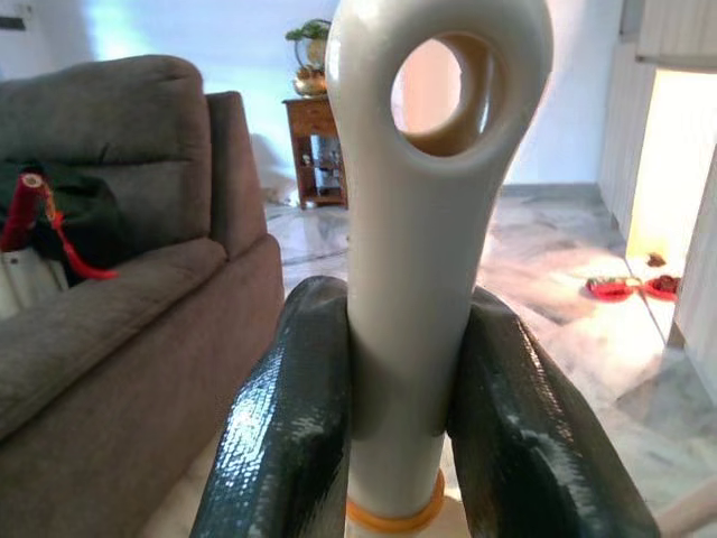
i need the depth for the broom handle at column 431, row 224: Approx. 0.063 m.
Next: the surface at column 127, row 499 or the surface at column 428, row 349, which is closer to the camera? The surface at column 428, row 349.
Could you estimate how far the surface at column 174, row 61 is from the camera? Approx. 0.902 m.
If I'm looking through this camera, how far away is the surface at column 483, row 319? Approx. 0.076 m.
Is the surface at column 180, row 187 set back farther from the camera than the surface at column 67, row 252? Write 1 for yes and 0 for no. 1
